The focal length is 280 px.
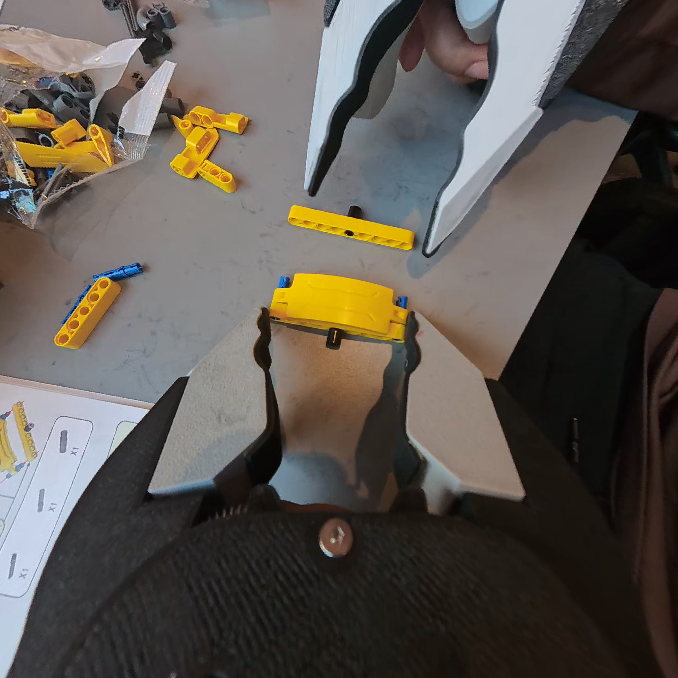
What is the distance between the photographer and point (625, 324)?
24.0cm

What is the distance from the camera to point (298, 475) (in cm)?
13.4

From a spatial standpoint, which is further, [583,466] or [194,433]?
[583,466]

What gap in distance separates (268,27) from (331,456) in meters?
0.289

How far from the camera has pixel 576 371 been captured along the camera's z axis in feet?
0.770

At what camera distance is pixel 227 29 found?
20.1cm

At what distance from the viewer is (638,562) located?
177 millimetres

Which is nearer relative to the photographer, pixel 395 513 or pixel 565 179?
pixel 395 513

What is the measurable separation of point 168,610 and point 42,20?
35.7 centimetres

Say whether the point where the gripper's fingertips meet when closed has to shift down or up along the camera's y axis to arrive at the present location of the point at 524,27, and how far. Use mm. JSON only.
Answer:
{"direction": "up", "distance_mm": 92}

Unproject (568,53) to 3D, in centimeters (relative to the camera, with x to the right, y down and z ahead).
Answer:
(7.7, -9.6, 9.6)

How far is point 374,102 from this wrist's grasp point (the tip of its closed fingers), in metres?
0.119

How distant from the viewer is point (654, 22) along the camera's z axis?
0.506 ft

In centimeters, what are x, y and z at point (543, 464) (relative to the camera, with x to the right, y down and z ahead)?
(4.7, 2.9, 6.6)

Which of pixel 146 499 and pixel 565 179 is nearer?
pixel 146 499

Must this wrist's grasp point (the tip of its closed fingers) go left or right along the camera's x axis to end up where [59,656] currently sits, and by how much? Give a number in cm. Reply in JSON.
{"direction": "left", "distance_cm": 3.9}

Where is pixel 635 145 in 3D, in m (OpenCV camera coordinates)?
(0.874, -0.572, 0.840)

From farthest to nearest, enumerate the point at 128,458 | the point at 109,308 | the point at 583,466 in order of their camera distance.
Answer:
1. the point at 583,466
2. the point at 109,308
3. the point at 128,458

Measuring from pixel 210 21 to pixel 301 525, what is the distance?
1.023 ft

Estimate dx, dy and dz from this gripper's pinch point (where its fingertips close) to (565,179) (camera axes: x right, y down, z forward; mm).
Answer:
(140, -83, 23)

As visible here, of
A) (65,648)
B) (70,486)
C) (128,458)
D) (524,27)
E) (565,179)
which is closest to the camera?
(65,648)

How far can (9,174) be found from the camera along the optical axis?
0.151 meters

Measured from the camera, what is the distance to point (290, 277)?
0.158m

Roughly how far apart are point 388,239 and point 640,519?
23.9cm

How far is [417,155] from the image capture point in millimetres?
178

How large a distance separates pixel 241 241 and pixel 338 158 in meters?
0.081
